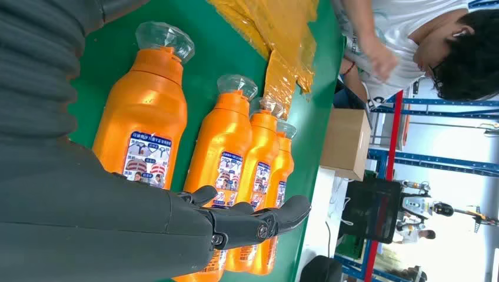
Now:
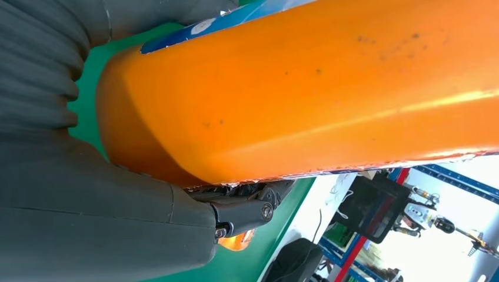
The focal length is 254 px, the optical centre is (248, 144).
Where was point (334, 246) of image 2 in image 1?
[350, 260]
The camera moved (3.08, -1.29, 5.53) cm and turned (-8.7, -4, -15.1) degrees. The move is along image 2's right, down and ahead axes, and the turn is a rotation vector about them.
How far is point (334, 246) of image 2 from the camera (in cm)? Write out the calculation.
Same point in image 1: (350, 260)
Lens distortion: small
Without the rotation = (350, 260) rotated by (8.7, 4, 15.1) degrees = (336, 242)
Disparity in y = 242 − 246 = -4 px, too small to triangulate
Depth ≈ 254.8 cm
